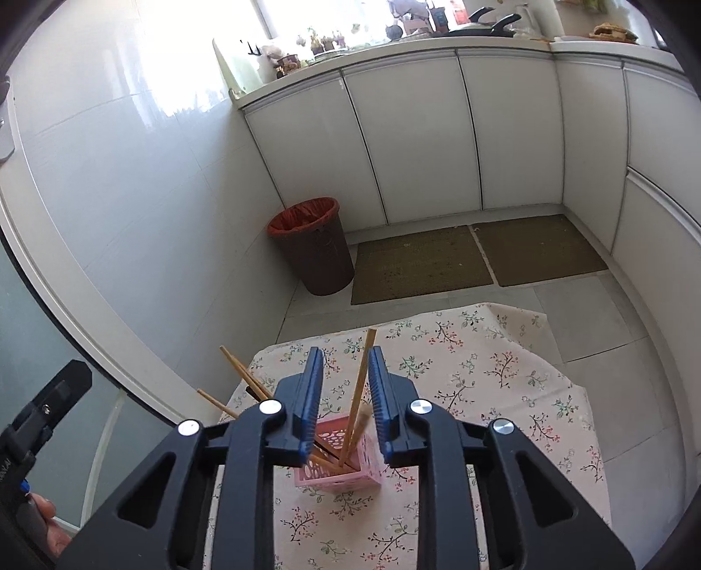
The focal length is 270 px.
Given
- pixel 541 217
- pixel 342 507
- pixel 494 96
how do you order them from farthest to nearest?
pixel 541 217, pixel 494 96, pixel 342 507

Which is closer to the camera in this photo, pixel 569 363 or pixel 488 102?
pixel 569 363

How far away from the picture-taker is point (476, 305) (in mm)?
432

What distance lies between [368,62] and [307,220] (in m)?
0.64

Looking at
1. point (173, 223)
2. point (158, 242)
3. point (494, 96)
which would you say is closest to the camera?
point (158, 242)

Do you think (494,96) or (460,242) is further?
(460,242)

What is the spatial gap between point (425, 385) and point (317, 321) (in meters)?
0.61

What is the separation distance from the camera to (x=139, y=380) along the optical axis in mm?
307

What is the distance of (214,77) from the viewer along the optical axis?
0.64 metres

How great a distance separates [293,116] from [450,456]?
3.394 feet

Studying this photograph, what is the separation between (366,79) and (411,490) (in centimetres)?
104.5

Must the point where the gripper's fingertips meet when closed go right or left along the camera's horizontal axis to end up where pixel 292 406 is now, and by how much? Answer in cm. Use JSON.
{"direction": "left", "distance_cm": 1.9}

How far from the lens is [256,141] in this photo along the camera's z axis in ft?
2.93

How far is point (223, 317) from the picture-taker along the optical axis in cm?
68.7

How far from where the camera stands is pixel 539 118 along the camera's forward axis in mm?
649

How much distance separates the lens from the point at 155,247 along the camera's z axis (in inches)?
19.12

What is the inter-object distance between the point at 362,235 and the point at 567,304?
86.1cm

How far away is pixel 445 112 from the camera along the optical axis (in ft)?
2.41

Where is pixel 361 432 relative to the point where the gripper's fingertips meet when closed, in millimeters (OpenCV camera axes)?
(15, 114, 128)

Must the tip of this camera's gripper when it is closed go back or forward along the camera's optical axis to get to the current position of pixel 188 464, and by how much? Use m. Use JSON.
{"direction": "back", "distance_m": 0.077}

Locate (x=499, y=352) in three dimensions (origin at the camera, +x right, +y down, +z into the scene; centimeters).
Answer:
(23.0, 9.4, 35.1)

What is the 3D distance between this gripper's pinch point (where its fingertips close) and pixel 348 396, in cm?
29.1

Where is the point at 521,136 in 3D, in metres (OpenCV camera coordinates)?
(0.648, -0.567, 0.723)

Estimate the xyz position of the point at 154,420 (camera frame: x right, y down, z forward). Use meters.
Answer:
(-0.316, 0.216, 0.325)

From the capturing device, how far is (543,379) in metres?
0.30

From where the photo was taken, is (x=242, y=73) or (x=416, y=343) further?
(x=242, y=73)
